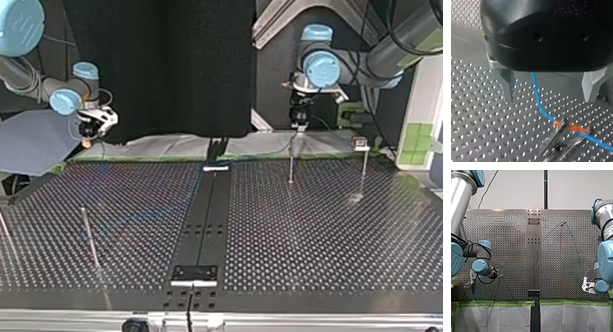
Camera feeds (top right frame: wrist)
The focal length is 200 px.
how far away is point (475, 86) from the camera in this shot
Measured from the camera, point (475, 86) is 395 mm away.
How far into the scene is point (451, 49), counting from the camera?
The picture puts point (451, 49) at a depth of 439 mm.
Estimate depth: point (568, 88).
From where the picture was taken, point (568, 88) is about 479 mm away.
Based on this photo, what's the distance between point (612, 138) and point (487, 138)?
A string stretched from point (612, 138) to point (487, 138) would measure 255 mm.
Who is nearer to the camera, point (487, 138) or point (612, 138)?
Point (487, 138) and point (612, 138) differ in depth, and the closer of them is point (487, 138).
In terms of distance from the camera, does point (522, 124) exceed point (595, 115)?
nope
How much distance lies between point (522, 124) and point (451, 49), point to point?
distance from point (522, 124) to point (451, 49) is roughly 222 mm
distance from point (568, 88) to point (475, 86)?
From point (568, 88) to point (475, 86) it is 212 mm.
